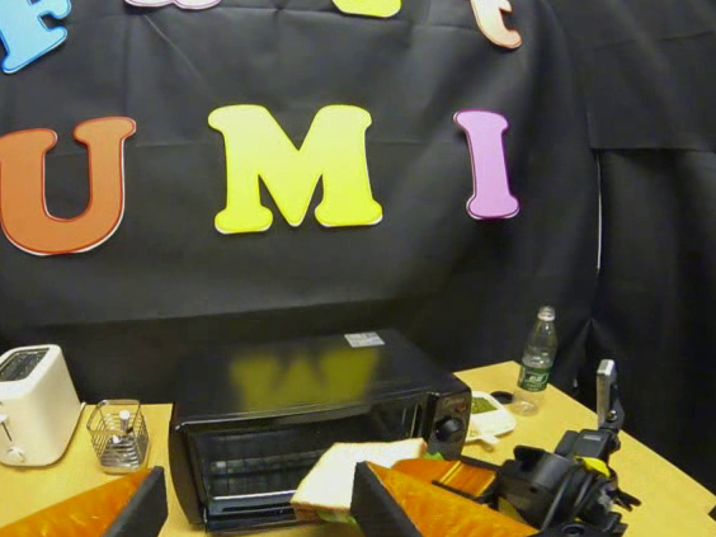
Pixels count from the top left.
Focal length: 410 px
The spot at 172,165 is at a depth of 0.72m.
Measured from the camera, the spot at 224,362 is 0.51m away.
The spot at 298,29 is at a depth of 0.78m.
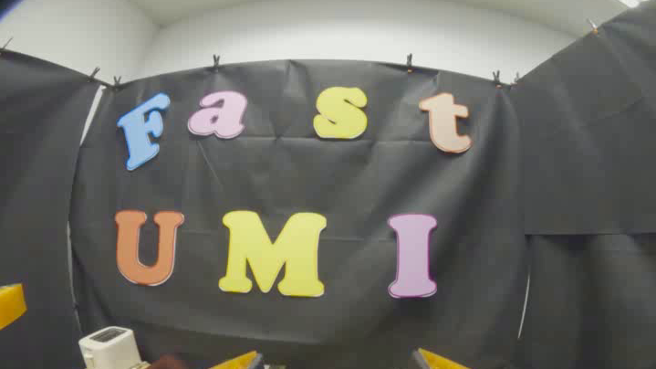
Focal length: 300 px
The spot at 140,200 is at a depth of 0.92m.
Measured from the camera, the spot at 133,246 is 0.86m away.
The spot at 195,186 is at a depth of 0.96m.
